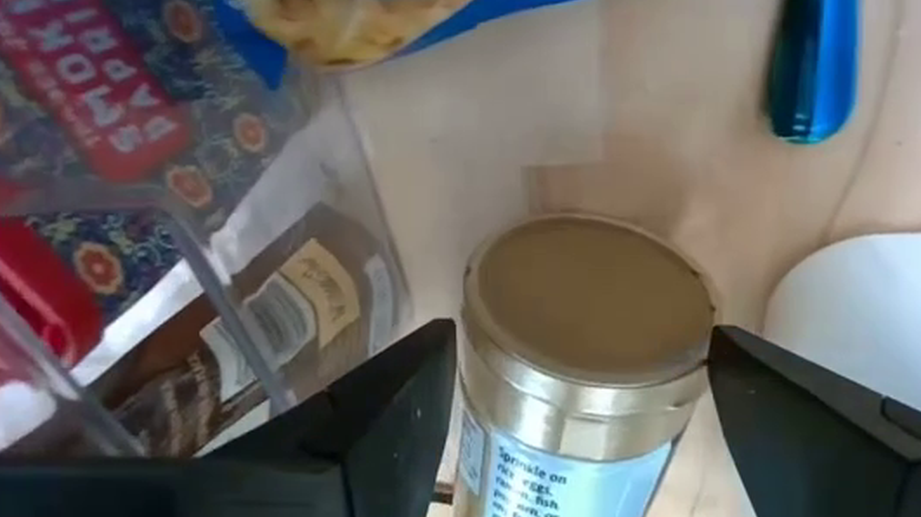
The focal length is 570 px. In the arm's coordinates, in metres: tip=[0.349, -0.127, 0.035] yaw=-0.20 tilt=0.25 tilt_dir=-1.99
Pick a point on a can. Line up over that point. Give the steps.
Can: at (588, 301)
Going straight down, the gripper lands at: (587, 347)
Offset right in the picture ~ 0.000 m
Offset up in the picture ~ 0.005 m
Picture right, in the arm's axes = (cos(yaw), sin(yaw)) = (cos(-0.20), sin(-0.20)) = (0.980, -0.199)
Picture up, in the arm's axes = (-sin(yaw), cos(yaw)) = (0.199, 0.980)
Move = offset right * picture right + offset up * picture up = 0.000 * (0.980, -0.199) + 0.005 * (0.199, 0.980) = (0.001, 0.005) m
Target = tip + move = (0.349, -0.127) + (0.001, 0.005) = (0.350, -0.122) m
Distance to move = sqrt(0.001**2 + 0.005**2) = 0.005 m
Already lined up (within 0.02 m)? 0.005 < 0.02, so yes
